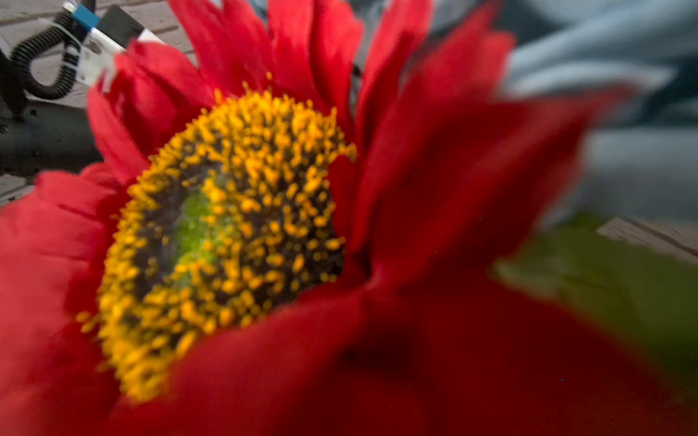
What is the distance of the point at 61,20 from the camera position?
189 mm

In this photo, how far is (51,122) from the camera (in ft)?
0.58

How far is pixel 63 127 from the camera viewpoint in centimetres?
18.1

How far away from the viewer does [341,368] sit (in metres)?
0.07

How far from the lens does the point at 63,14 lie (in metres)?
0.19

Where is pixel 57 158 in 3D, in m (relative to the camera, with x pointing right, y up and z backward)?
(-0.221, 0.042, -0.180)

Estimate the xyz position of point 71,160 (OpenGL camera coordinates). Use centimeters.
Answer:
(-21.6, 4.2, -18.6)

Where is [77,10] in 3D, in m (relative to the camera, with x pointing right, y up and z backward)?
(-0.223, 0.161, -0.194)

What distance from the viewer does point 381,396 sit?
61mm

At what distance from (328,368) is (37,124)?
26.6 cm

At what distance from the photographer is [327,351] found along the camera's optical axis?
6.3 centimetres

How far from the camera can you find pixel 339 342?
0.210ft

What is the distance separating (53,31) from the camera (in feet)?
0.61
